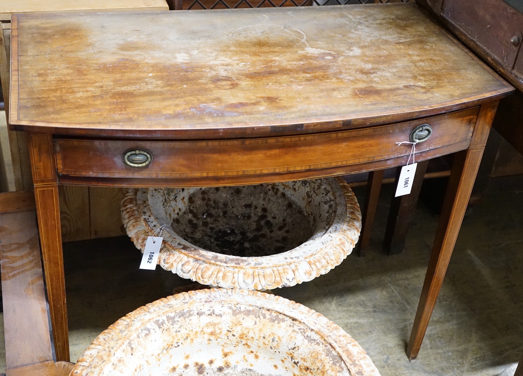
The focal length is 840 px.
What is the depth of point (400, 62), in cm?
167.0
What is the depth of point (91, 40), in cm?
168.7
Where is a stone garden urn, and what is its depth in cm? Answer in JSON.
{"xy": [247, 229], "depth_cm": 192.2}
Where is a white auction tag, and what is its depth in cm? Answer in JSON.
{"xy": [406, 179], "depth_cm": 166.6}
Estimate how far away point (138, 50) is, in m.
1.66
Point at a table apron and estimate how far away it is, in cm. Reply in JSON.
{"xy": [257, 154], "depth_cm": 150.5}
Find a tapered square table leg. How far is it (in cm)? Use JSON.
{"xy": [451, 223], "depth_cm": 179.2}
